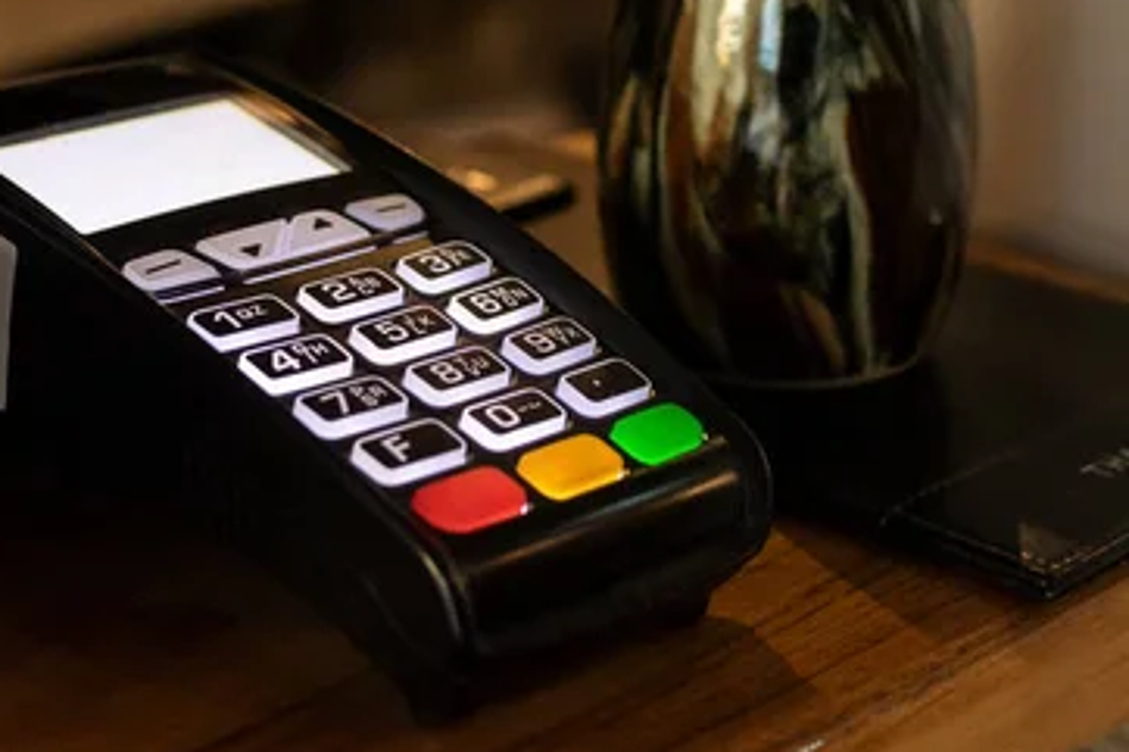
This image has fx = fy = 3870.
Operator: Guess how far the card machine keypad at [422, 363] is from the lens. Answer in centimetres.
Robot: around 73.8 cm
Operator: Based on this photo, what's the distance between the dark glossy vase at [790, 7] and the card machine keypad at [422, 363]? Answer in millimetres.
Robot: around 129 mm
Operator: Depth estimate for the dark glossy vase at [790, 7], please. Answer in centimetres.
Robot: around 82.0 cm
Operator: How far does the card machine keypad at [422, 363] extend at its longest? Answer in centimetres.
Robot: around 10.8 cm
